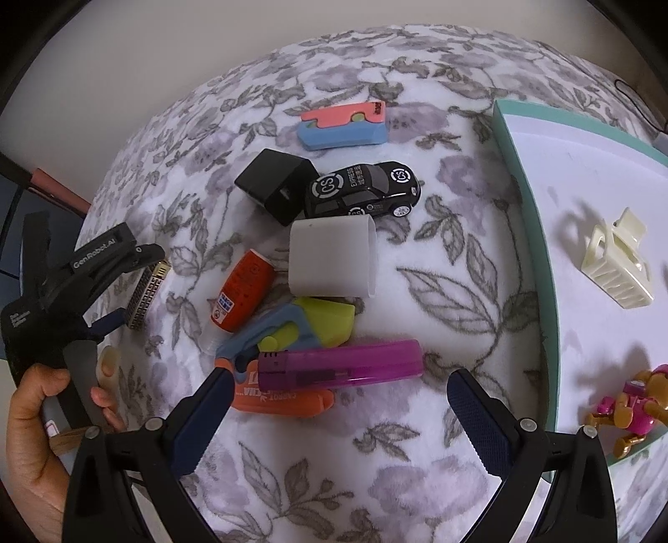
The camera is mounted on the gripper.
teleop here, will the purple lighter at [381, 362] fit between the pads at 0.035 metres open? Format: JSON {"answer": true}
